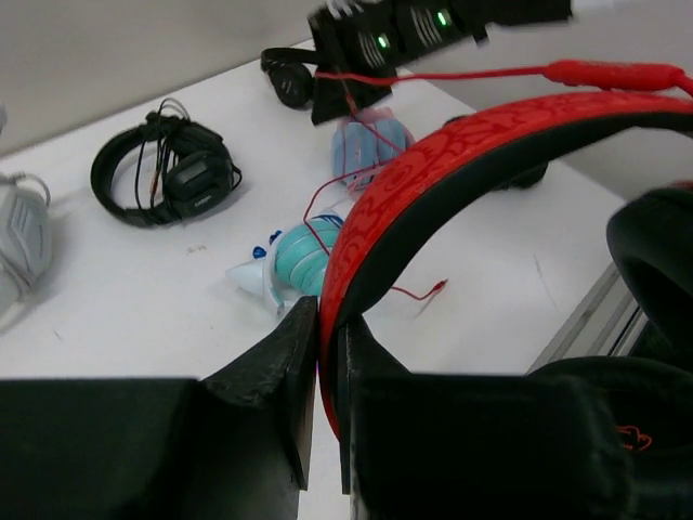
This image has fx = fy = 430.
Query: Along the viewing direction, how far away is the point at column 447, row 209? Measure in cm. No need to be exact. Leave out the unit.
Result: 11
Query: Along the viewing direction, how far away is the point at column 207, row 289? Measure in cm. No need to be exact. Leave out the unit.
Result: 50
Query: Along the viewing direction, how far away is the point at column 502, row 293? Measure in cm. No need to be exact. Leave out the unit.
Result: 54
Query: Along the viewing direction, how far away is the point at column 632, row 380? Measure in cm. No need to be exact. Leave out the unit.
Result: 17
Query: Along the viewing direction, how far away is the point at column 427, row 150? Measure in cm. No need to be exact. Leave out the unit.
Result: 11
